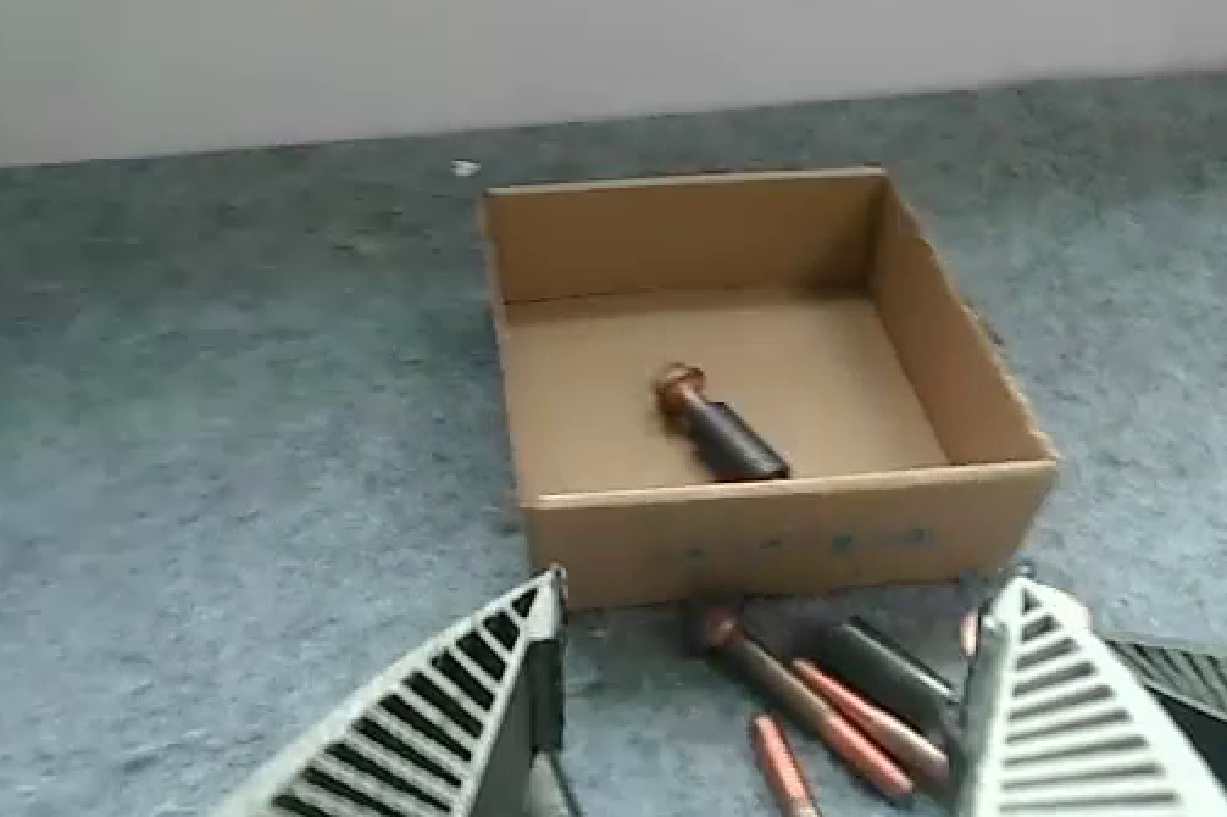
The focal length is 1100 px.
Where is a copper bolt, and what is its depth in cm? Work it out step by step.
Location: (715, 632)
Edges: (700, 616), (899, 799)
Span in the image = √((899 − 700)² + (799 − 616)²) = 270 px
Physical span ≈ 7.3 cm
Distance from the camera = focal length × physical span / span in the image = 1100 × 7.3 / 270 = 29.7 cm
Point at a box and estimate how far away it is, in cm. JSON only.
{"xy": [798, 284], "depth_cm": 44.0}
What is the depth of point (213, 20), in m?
0.449
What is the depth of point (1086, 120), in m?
0.542
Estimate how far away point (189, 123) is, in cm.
47.7
